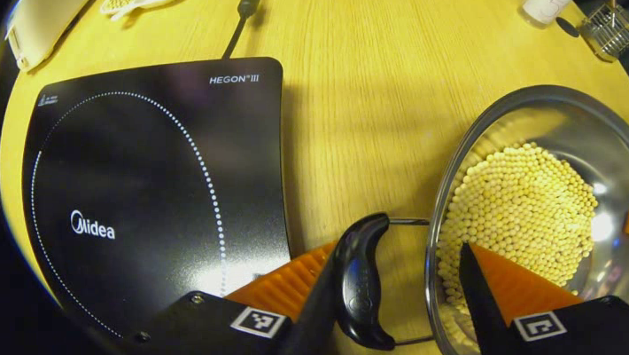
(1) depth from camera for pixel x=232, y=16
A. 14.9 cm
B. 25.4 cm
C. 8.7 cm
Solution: B.
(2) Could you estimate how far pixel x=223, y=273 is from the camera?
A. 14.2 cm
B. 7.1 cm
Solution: A.
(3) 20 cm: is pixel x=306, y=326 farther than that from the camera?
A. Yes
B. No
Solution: B.
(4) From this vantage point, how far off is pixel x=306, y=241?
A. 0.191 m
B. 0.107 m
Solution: A.
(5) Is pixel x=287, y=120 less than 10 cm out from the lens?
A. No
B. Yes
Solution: A.
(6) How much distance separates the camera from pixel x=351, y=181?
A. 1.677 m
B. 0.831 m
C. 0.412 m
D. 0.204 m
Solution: D.
